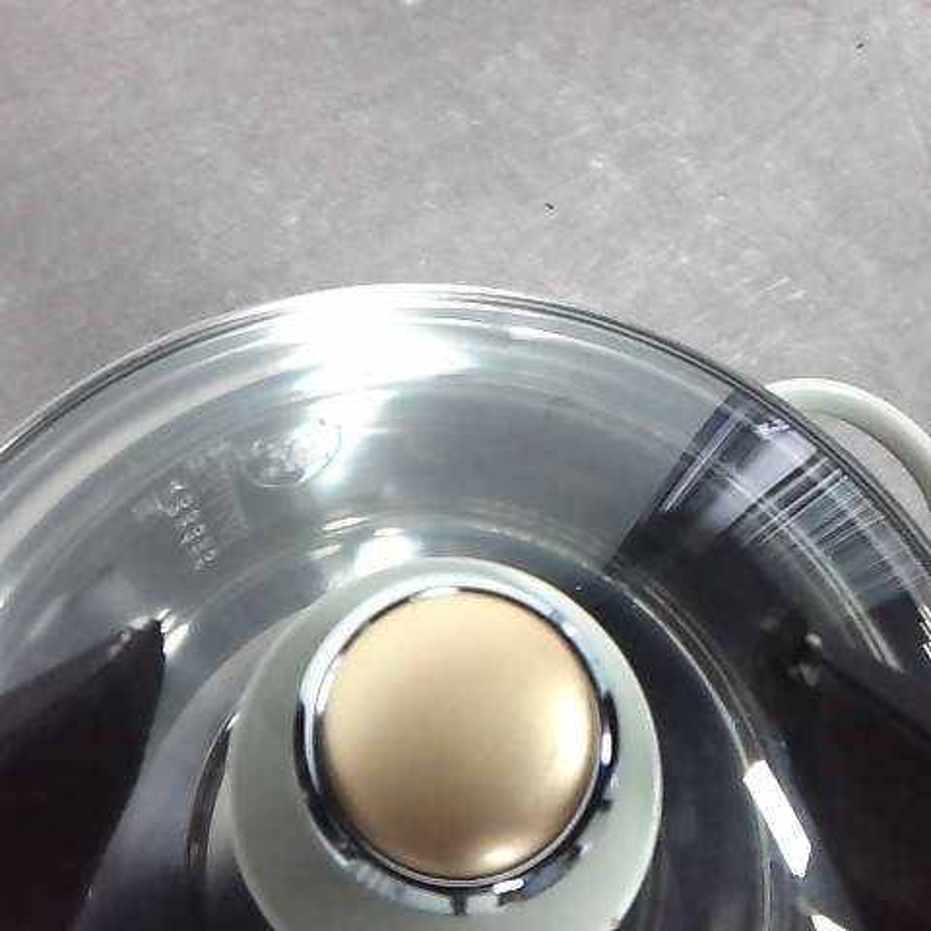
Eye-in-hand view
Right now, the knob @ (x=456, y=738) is 15 millimeters from the gripper tips.
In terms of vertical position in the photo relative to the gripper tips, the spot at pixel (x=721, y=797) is further down.
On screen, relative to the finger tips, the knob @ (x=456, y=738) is lower.
